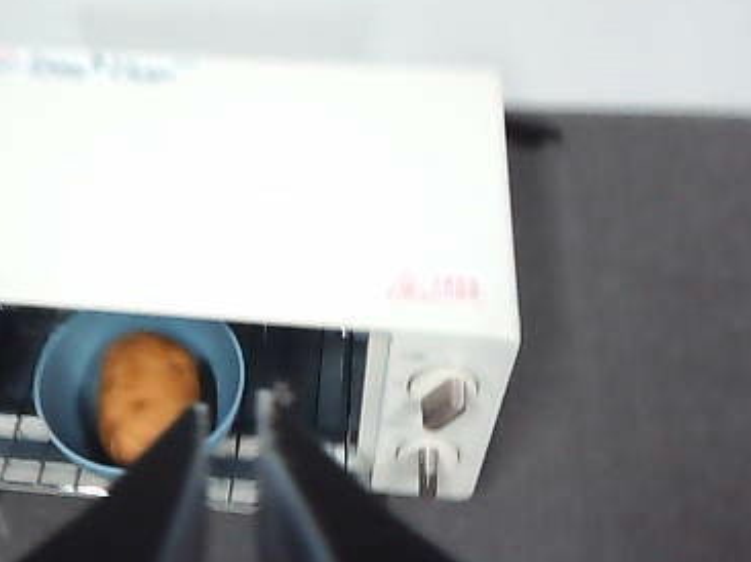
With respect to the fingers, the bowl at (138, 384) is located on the left.
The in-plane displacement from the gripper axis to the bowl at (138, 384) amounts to 2 inches to the left and 7 inches down.
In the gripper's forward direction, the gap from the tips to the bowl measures 13 inches.
